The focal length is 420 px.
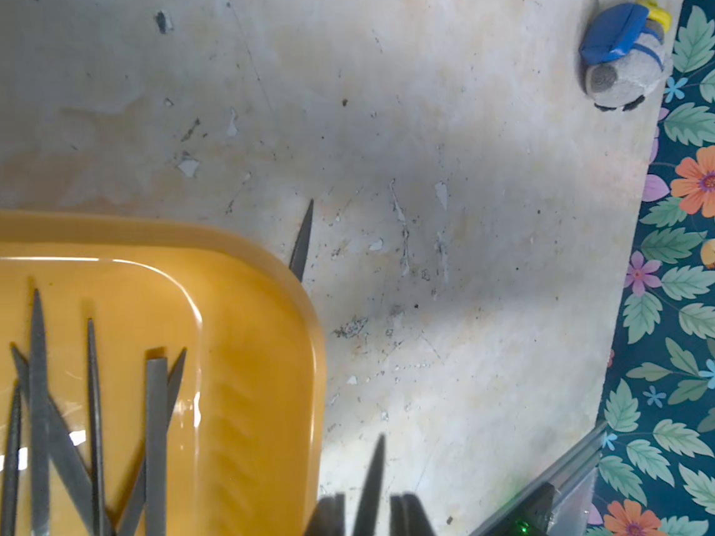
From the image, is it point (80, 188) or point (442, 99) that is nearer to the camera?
point (80, 188)

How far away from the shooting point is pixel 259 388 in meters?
0.163

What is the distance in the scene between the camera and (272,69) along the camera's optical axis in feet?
0.610

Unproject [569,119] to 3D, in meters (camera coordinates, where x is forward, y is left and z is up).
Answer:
(0.377, -0.195, 0.127)

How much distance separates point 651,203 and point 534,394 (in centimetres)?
37.3

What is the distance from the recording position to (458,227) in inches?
11.55

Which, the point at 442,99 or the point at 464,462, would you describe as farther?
the point at 464,462

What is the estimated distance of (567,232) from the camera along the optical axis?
0.420 meters

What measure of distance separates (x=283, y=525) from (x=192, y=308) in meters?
0.087

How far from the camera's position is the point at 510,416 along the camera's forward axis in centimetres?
40.5

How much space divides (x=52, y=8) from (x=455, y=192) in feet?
0.727

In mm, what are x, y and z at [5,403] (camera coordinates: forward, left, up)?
(143, 115, -42)

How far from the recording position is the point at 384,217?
0.804ft

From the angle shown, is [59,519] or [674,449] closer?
[59,519]

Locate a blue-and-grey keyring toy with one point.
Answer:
(622, 56)

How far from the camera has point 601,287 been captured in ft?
1.725

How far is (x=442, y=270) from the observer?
290 millimetres

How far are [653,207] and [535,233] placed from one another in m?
0.367
